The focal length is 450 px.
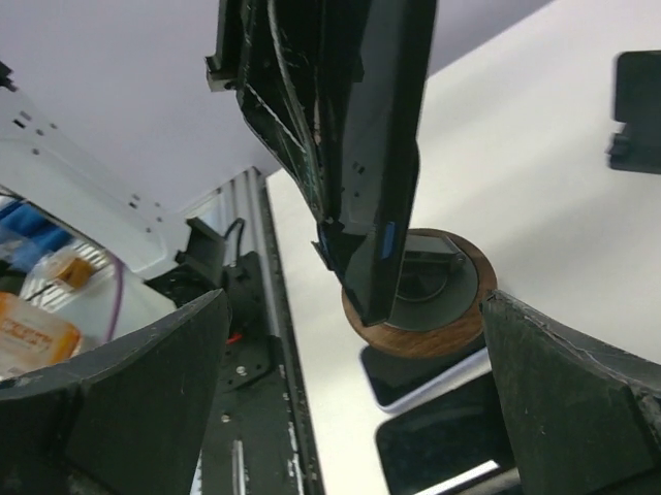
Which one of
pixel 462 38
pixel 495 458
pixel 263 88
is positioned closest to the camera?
pixel 263 88

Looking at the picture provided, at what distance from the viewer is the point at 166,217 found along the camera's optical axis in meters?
0.46

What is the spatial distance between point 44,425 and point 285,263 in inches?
21.12

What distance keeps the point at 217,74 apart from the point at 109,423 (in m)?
0.20

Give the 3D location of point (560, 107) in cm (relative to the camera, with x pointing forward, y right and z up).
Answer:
(51.2, 27.4, 16.7)

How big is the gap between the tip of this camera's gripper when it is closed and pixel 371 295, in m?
0.05

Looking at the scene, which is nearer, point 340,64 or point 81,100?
point 340,64

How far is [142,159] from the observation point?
750mm

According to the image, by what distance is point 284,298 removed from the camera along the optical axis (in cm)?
56.6

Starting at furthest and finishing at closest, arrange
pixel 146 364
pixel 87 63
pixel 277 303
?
pixel 87 63 > pixel 277 303 > pixel 146 364

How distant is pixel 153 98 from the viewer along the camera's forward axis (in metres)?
0.69

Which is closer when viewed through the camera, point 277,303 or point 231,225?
point 277,303

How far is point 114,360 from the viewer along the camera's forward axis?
90 mm

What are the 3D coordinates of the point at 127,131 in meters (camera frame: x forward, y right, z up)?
(0.714, -0.314, 0.181)

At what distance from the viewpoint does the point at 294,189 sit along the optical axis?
2.261ft

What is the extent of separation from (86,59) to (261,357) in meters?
0.48

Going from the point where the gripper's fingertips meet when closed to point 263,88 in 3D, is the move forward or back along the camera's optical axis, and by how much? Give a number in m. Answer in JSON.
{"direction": "forward", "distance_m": 0.073}

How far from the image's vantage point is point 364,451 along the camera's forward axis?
1.305ft

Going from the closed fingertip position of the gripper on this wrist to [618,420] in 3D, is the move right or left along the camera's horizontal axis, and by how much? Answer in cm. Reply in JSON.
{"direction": "right", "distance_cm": 3.8}

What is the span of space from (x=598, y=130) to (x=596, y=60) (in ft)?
0.41

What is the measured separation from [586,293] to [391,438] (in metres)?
0.21

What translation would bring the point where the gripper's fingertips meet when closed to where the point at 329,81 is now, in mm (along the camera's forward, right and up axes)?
(32, -8, 84)

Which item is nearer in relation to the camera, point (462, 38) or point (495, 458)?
point (495, 458)

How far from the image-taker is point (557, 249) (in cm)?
41.2

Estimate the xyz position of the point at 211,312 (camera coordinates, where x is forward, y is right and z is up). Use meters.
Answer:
(0.133, -0.035, -0.019)

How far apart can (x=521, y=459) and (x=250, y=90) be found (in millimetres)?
196

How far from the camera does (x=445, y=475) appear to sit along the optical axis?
0.34m
